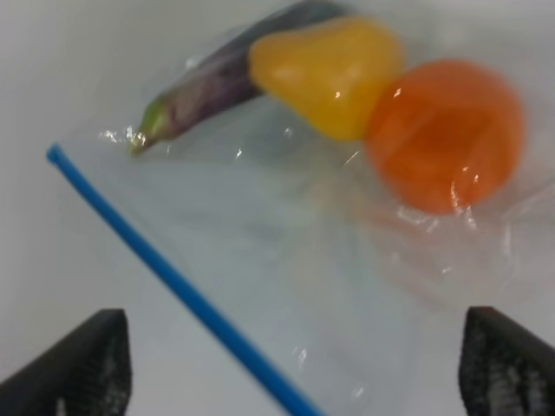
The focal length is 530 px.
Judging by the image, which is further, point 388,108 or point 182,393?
point 182,393

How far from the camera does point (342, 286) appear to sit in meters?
0.316

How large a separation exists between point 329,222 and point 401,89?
9.2 cm

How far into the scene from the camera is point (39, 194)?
47.5 cm

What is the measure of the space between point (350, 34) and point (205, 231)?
16.5 cm

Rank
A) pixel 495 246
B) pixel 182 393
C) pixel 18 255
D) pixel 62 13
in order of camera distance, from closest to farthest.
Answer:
1. pixel 495 246
2. pixel 182 393
3. pixel 18 255
4. pixel 62 13

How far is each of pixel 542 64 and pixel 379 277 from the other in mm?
153

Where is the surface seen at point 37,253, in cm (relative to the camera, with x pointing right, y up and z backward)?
(-20.4, -3.8, -44.9)

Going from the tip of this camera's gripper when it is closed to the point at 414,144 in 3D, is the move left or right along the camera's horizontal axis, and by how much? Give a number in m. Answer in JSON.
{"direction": "right", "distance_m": 0.067}

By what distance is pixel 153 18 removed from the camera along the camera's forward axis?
48.4 cm

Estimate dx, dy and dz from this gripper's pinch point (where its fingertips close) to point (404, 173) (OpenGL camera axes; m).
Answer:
(0.064, 0.048, -0.160)

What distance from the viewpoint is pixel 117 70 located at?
483 millimetres

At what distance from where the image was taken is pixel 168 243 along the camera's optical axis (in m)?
0.385

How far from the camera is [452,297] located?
286mm

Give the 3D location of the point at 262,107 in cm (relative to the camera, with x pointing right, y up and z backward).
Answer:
(-1.3, 7.4, -38.5)

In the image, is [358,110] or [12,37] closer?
[358,110]

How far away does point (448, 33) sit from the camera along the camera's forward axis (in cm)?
33.9

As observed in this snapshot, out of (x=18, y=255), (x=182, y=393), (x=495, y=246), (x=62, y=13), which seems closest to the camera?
(x=495, y=246)

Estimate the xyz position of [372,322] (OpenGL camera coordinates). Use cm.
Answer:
(5.3, -6.5, -30.1)

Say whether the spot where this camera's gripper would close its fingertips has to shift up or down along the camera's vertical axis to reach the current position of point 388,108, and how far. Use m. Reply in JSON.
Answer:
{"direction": "up", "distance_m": 0.084}

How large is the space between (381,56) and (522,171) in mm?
99

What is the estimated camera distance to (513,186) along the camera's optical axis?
0.950 feet

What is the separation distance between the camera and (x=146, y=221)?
0.400 metres

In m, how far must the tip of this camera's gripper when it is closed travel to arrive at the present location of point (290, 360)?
0.206

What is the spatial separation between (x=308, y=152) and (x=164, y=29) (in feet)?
0.679

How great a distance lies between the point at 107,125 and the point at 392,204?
0.890 ft

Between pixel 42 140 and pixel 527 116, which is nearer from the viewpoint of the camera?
pixel 527 116
